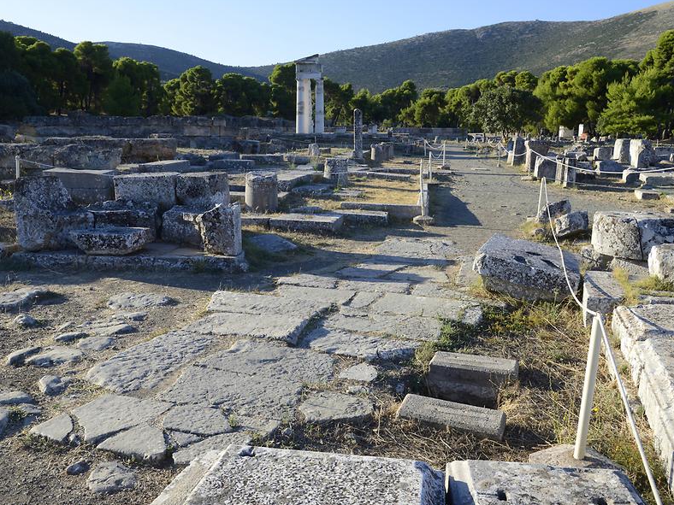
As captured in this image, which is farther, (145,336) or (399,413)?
(145,336)

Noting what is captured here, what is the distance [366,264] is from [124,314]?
3.32 metres

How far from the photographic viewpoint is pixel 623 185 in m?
17.5

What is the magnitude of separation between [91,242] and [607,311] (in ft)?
19.3

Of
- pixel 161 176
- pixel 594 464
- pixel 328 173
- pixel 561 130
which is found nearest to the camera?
pixel 594 464

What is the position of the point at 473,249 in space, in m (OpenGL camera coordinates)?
(2.13, 0.04, -8.54)

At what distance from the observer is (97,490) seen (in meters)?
2.79

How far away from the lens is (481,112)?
113ft

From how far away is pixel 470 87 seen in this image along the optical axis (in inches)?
2419

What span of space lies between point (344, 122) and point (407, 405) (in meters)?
70.7

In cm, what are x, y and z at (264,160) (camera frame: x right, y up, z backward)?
(-283, 361, -2128)

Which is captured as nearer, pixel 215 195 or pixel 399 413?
pixel 399 413

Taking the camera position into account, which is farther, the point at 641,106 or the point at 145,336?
the point at 641,106

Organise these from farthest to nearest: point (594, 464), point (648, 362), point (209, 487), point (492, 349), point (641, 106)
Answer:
point (641, 106), point (492, 349), point (648, 362), point (594, 464), point (209, 487)

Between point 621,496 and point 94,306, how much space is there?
16.3 feet

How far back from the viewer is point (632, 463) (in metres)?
2.87

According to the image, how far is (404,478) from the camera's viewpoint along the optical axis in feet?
6.80

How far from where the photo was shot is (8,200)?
403 inches

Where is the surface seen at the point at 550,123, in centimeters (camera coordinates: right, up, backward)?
(1824, 1105, -4694)

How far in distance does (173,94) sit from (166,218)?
170ft

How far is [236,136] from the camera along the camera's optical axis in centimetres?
3399

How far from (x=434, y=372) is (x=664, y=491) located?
169cm

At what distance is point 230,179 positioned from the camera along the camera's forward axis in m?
15.8
